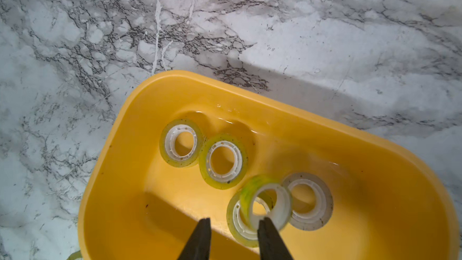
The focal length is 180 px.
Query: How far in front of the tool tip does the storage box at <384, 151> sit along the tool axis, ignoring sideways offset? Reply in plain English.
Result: Looks like 37 millimeters.
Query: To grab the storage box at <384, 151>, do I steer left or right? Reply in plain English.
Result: The answer is right.
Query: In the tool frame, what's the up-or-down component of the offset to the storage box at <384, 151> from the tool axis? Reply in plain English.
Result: It's 24 millimeters up.
